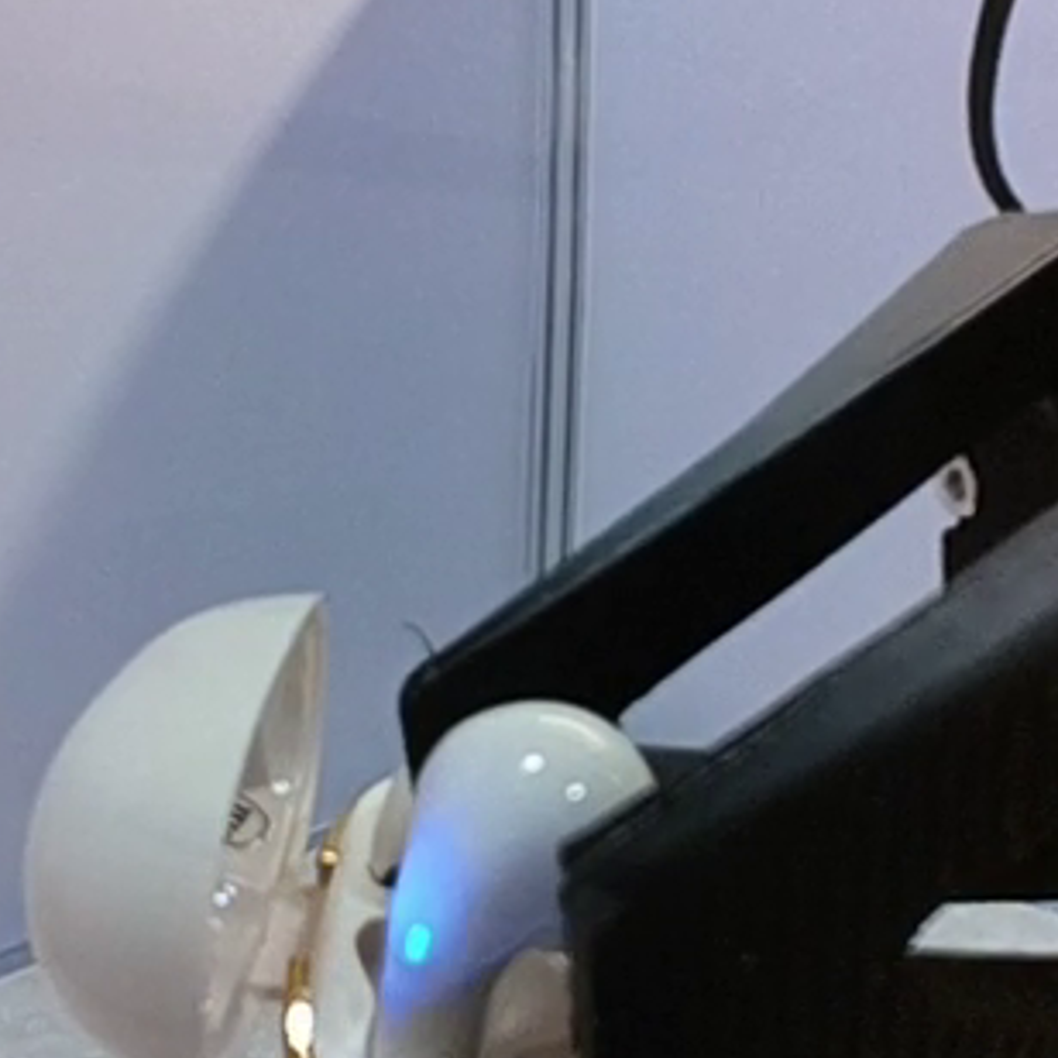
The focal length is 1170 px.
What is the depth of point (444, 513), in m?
0.938
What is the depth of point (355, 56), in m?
0.777
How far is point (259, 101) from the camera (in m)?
0.722
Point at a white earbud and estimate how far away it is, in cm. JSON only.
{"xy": [527, 774], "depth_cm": 6.2}
